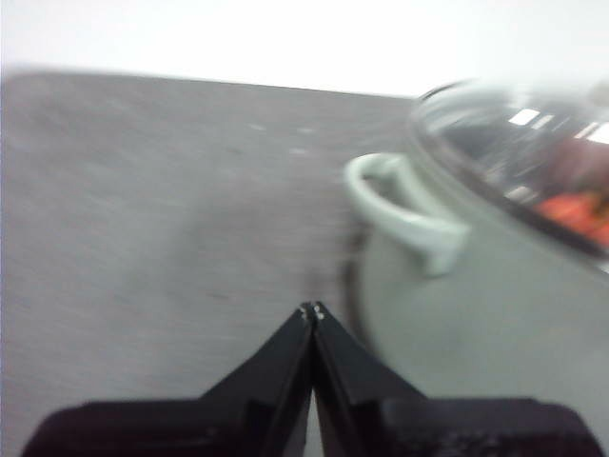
The actual distance between the surface at (446, 54) and the pumpkin @ (576, 211) is close to 55.9 centimeters.
Of the pumpkin @ (576, 211) and the surface at (446, 54), the one sitting further away is the surface at (446, 54).
From the viewpoint of this photo, the surface at (552, 257) is 16.0 centimeters away.
Relative to the camera, the surface at (487, 194) sits at a depth of 17.6 centimeters.
The z-distance from the camera to the surface at (222, 280) is 31.1 centimeters.
The surface at (395, 355) is at a depth of 24.5 centimeters.
Looking at the surface at (563, 240) and the surface at (311, 432), the camera sits closer to the surface at (563, 240).
